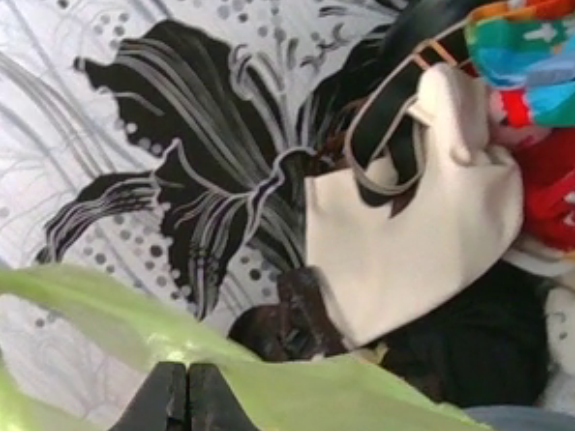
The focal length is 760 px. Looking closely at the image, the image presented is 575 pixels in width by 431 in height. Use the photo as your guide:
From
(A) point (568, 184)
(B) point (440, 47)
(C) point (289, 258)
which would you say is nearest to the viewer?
(A) point (568, 184)

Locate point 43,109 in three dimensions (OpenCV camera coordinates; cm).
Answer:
(-25.8, -11.3, 78.1)

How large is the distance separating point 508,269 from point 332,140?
10.93 inches

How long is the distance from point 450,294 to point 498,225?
0.271ft

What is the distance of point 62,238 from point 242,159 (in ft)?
0.754

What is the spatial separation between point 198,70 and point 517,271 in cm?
39.8

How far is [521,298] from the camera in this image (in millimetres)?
730

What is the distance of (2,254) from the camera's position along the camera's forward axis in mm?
783

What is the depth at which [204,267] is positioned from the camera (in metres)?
0.894

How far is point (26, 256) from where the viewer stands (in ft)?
2.607

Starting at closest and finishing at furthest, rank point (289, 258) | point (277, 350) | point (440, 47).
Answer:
point (440, 47)
point (277, 350)
point (289, 258)

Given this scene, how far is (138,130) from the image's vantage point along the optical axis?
0.832 metres

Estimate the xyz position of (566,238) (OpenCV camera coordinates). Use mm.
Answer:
(231, 21, 665)

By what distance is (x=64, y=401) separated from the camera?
0.840 metres

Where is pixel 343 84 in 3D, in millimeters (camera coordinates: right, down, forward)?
(64, -156, 940)

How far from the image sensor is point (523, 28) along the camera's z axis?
0.762m

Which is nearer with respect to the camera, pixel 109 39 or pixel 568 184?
pixel 568 184

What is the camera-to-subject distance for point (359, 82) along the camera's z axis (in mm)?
949

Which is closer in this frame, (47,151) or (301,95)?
(47,151)

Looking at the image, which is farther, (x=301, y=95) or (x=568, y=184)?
(x=301, y=95)

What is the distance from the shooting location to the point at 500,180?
69.2cm

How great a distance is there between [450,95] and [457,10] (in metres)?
0.104

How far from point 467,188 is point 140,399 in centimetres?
60.0
